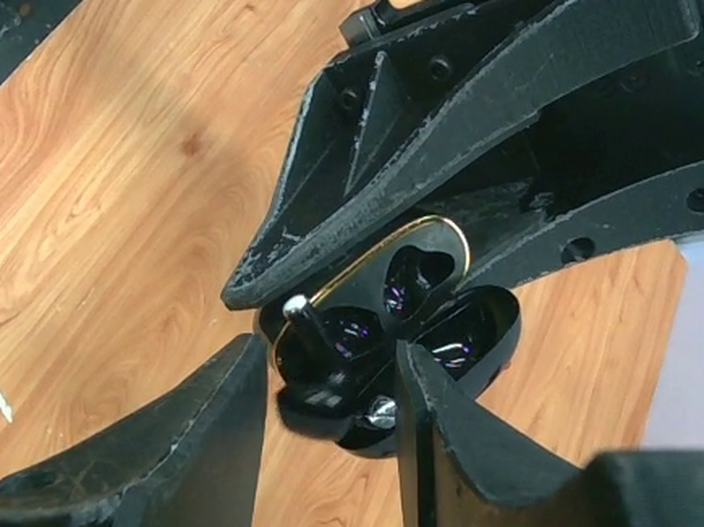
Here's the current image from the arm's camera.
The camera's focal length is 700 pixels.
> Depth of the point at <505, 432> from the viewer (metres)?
0.093 m
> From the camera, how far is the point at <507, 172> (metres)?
0.192 m
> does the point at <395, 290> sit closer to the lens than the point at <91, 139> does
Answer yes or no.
Yes
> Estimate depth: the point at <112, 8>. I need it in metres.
0.481 m
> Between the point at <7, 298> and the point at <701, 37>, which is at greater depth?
The point at <7, 298>
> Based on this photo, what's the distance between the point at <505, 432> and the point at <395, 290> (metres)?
0.071 m
